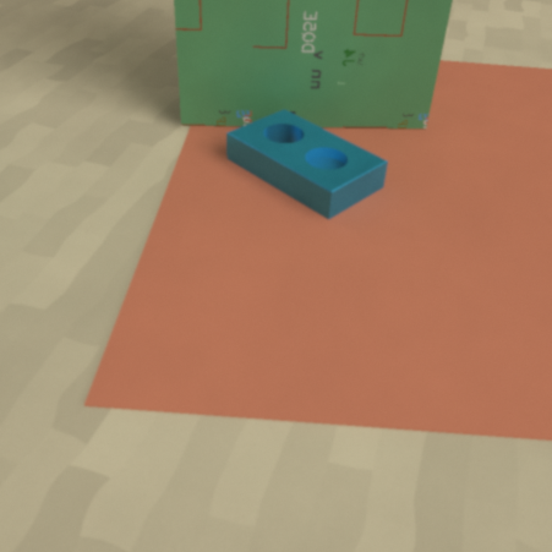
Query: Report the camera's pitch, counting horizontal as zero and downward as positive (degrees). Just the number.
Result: 41
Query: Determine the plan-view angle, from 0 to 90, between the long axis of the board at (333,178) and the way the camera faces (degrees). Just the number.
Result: 46
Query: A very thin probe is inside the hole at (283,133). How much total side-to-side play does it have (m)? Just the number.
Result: 0.02
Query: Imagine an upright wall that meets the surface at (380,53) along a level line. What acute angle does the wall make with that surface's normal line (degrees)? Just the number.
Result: 90
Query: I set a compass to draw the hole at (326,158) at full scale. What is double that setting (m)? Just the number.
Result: 0.02
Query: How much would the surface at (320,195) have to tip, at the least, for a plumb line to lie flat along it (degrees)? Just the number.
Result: 1
